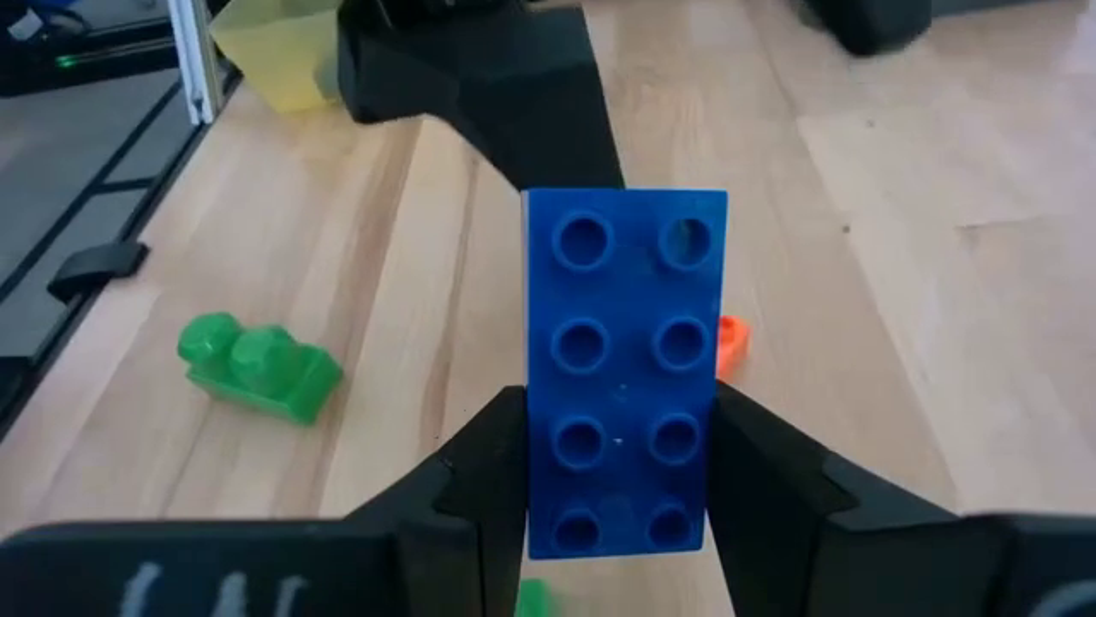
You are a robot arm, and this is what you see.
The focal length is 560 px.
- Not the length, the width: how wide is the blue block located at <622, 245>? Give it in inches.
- approximately 1.2 inches
